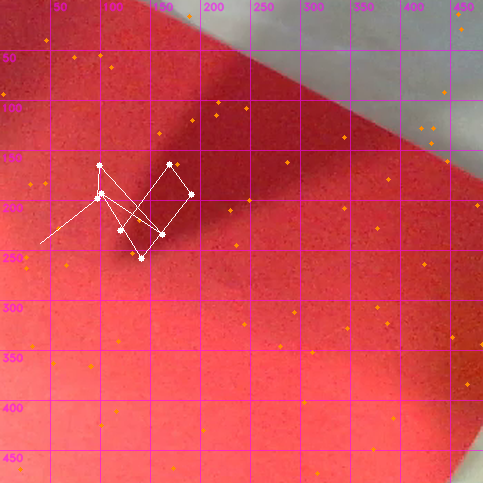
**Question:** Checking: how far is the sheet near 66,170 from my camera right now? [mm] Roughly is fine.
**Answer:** It's roughly 95 millimeters from the lens.

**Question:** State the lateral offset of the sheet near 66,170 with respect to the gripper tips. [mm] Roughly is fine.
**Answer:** Should be 29 millimeters to the left.

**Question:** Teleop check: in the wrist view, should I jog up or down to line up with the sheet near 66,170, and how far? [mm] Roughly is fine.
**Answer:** 30 millimeters up relative to the gripper axis.

